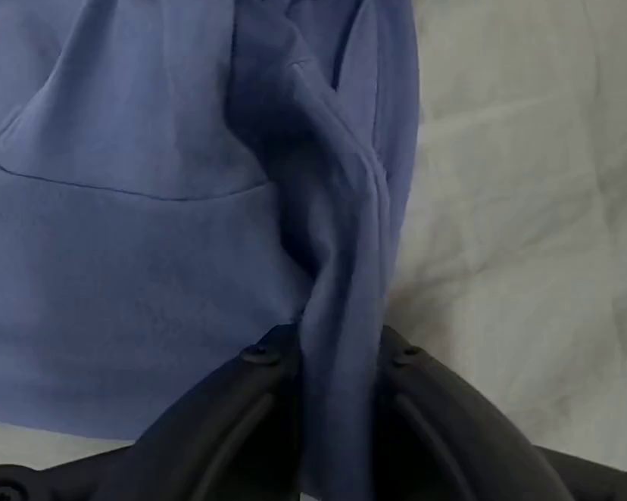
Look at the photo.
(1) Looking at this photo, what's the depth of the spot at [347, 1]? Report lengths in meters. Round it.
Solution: 0.14
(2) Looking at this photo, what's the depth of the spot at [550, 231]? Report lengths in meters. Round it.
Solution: 0.11
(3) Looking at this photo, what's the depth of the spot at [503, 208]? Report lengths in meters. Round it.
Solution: 0.12
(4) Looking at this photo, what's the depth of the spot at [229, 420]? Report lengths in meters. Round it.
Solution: 0.08
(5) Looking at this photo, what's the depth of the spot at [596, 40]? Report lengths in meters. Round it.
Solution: 0.12
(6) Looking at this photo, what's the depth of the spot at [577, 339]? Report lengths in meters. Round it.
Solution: 0.11
